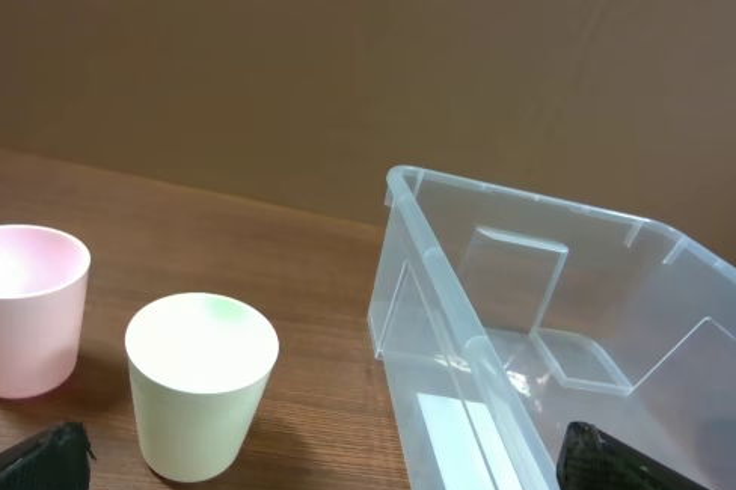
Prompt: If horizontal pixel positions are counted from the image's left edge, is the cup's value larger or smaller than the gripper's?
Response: Smaller

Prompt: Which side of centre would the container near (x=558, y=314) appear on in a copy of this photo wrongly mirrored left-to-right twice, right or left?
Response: Right

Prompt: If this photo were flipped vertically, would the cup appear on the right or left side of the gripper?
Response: Left

